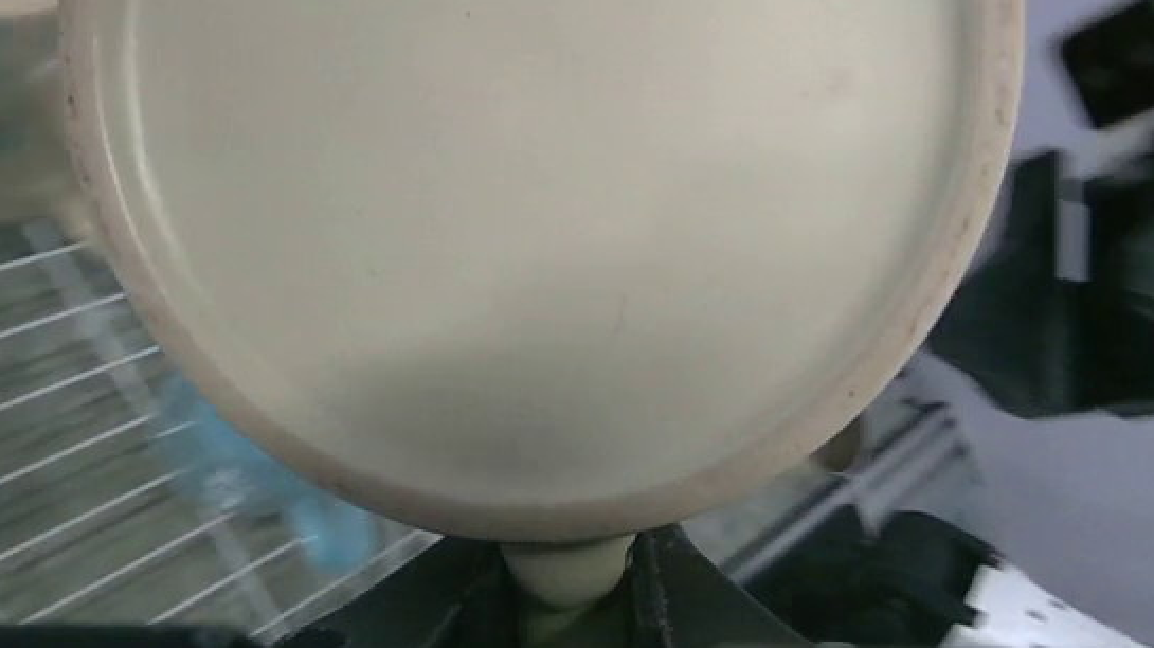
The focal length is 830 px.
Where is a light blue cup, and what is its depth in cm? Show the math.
Pixel: (229, 477)
Opposite edges: (166, 424), (361, 566)
Apparent size = sqrt((361 - 166)^2 + (566 - 424)^2) = 241 px
Physical size: about 12.1 cm
Depth = focal length * physical size / apparent size = 830 * 12.1 / 241 = 41.7 cm
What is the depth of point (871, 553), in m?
0.550
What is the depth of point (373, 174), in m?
0.083
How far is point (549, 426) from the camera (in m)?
0.088
